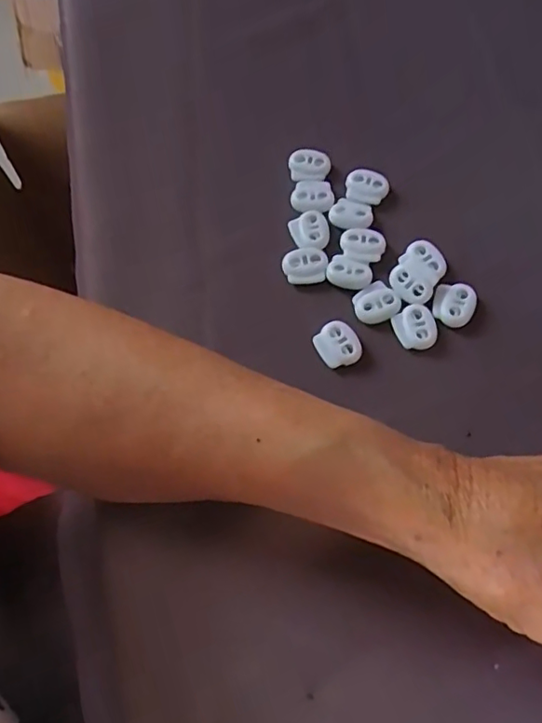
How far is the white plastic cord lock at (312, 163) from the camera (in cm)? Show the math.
Endpoints: (288, 165), (331, 165)
Real size ≈ 2.3 cm
Size in the image = 331 - 288 = 43 px
Focal length ≈ 570 px
Distance = focal length × real size / size in the image = 570 × 2.3 / 43 = 30.5 cm
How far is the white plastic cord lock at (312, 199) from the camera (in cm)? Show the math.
Endpoints: (290, 196), (334, 197)
Real size ≈ 2.3 cm
Size in the image = √((334 - 290)² + (197 - 196)²) = 44 px
Distance = focal length × real size / size in the image = 570 × 2.3 / 44 = 29.8 cm
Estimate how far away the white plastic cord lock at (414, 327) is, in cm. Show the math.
Endpoints: (392, 327), (437, 327)
Real size ≈ 2.1 cm
Size in the image = 437 - 392 = 45 px
Distance = focal length × real size / size in the image = 570 × 2.1 / 45 = 26.6 cm
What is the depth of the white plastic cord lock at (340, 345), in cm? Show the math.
Endpoints: (325, 324), (351, 365)
Real size ≈ 2.3 cm
Size in the image = √((351 - 325)² + (365 - 324)²) = 49 px
Distance = focal length × real size / size in the image = 570 × 2.3 / 49 = 26.8 cm
